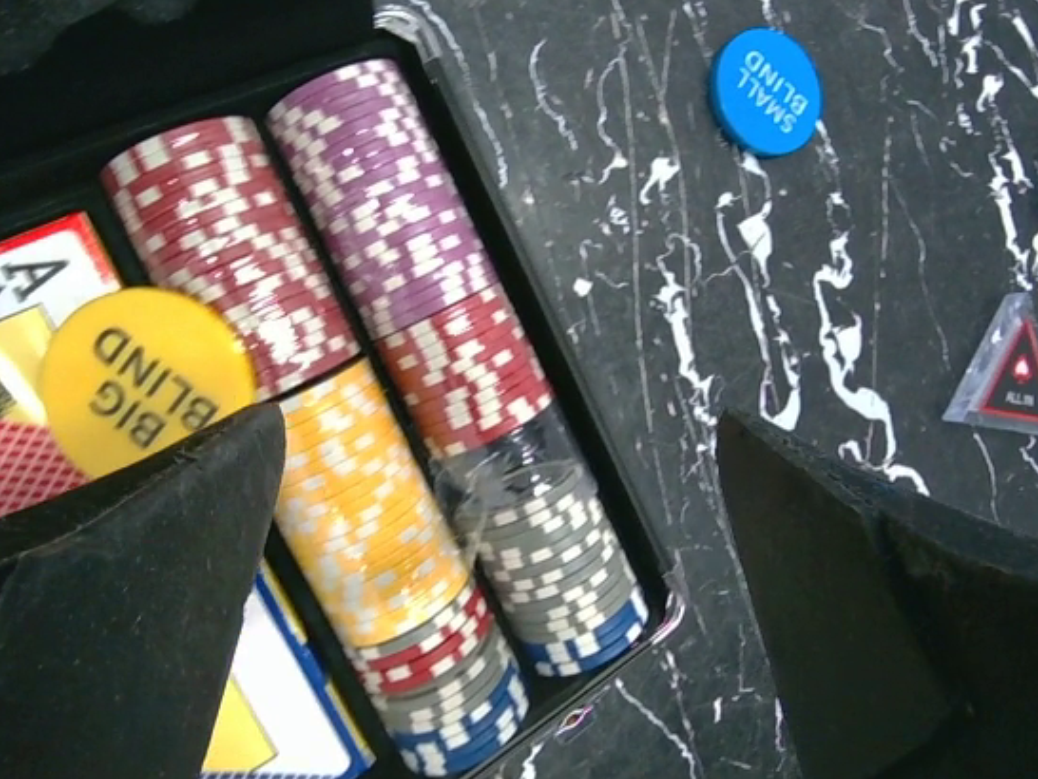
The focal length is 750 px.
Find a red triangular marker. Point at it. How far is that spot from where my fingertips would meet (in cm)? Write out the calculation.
Where the fingertips would meet: pixel (499, 427), depth: about 14.9 cm
Red triangular marker: pixel (1014, 373), depth: about 32.9 cm
Ahead = object depth - fingertip depth = 32.9 - 14.9 = 18.0 cm
Right of the fingertips: about 22.8 cm
Down from the fingertips: about -0.2 cm
Straight-line distance = sqrt(ahead^2 + right^2 + down^2) = sqrt(18.0^2 + 22.8^2 + (-0.2)^2) = 29.0 cm
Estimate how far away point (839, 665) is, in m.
0.097
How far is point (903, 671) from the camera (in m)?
0.081
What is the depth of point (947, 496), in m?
0.324
